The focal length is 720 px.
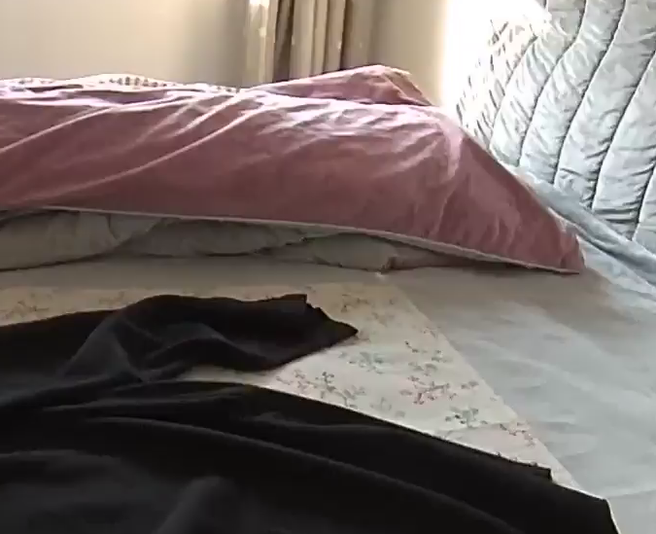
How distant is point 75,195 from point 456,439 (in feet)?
1.72

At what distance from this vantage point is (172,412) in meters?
0.55

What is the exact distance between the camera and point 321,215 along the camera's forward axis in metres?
0.96

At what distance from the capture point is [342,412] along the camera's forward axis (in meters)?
0.59

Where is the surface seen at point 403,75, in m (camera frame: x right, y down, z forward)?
(0.176, -0.430, 1.589)

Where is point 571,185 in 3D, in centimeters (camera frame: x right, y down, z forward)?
(49.7, -18.4, 143.4)

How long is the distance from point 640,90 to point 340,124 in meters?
0.64

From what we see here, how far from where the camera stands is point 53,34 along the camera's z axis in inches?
96.50

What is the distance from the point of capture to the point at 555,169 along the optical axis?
4.877 ft

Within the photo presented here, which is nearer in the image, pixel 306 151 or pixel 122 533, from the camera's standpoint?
pixel 122 533

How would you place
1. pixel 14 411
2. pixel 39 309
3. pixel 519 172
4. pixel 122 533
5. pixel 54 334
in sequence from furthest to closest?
pixel 519 172 → pixel 39 309 → pixel 54 334 → pixel 14 411 → pixel 122 533

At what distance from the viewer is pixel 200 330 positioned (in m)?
0.72

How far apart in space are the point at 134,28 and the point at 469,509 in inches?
95.64

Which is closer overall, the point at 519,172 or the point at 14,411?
the point at 14,411

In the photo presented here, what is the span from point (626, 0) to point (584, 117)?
0.916 ft

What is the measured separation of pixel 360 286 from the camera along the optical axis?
91.6cm

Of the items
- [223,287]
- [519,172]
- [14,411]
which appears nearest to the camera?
[14,411]

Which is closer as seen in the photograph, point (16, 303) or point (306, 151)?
point (16, 303)

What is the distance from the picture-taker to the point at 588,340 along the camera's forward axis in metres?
0.89

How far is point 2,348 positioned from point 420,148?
69.1 cm

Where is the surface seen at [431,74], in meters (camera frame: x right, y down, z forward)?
(0.363, -0.669, 2.443)

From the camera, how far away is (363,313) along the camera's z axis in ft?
2.75

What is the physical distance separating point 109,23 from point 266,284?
6.533ft
